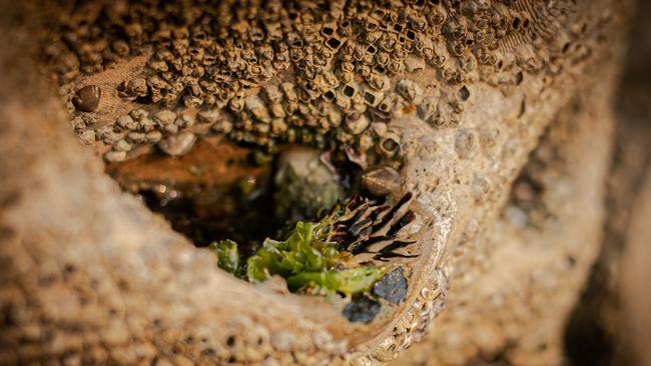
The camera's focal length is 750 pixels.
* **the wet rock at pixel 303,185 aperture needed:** 0.032 meters.
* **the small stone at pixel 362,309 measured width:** 0.015 meters.
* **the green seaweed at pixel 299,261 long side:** 0.069 meters.
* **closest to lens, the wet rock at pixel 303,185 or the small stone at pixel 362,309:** The small stone.
